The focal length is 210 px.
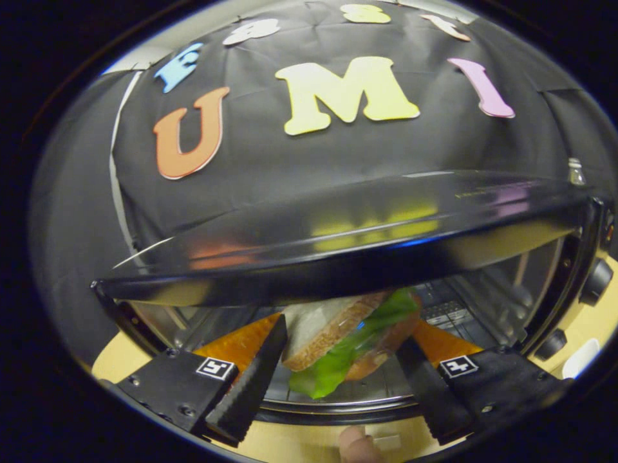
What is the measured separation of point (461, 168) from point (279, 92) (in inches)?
21.41

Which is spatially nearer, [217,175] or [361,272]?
[361,272]

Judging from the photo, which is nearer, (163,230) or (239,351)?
(239,351)

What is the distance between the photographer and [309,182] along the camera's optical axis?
49.2 centimetres

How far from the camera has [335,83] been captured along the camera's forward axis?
1.374ft

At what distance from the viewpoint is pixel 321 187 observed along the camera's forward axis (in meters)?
0.49

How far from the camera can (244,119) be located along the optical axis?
0.44 meters

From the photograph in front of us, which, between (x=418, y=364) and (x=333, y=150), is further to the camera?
(x=333, y=150)

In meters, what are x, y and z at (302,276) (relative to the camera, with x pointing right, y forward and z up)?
(-0.002, 0.068, -0.017)

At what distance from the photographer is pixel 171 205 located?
1.663 ft

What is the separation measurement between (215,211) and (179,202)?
0.417ft

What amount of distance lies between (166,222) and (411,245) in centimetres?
66.1

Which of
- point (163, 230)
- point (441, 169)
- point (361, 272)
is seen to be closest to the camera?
point (361, 272)

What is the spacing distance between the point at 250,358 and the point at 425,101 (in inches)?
25.77

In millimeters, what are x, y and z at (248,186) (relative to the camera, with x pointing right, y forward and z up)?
(-153, 494, 129)

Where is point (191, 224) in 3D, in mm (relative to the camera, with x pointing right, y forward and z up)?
(-337, 520, 23)

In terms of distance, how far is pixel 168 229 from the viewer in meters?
0.53

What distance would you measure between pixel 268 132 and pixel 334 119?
16.9 cm

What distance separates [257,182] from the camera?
0.49 meters

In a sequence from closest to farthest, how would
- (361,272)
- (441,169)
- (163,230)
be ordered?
(361,272) < (441,169) < (163,230)

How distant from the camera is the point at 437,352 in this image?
0.07m

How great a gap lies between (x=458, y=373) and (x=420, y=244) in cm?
6.4

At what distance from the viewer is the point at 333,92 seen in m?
0.43
